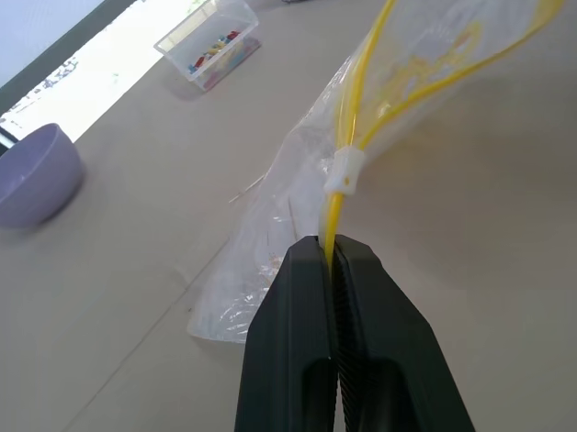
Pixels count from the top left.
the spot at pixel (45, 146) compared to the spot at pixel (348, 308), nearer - the spot at pixel (348, 308)
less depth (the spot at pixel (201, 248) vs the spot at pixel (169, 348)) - the spot at pixel (169, 348)
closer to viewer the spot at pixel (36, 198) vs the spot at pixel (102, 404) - the spot at pixel (102, 404)
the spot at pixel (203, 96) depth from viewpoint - 385 mm
